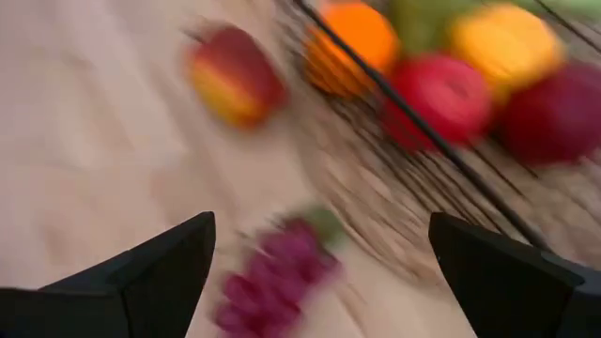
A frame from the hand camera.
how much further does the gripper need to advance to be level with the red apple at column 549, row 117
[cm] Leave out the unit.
13.0
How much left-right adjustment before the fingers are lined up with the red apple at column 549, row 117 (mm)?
right 178
